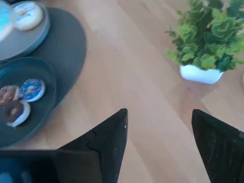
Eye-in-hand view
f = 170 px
> What offset, measured in the gripper's frame, separates the fingertips from the grey plate at (x=35, y=37)? (Unit: centimeters) Use signs: + is right and down and forward.
[-28.6, -3.7, 33.0]
> From the jaws, how far left or right is the dark plate at (x=46, y=109)? (Unit: centimeters) Count right as positive.
-21.0
> How far does the hand need to go straight ahead to be even with the dark plate at (x=46, y=109)? (Unit: centimeters)
19.5
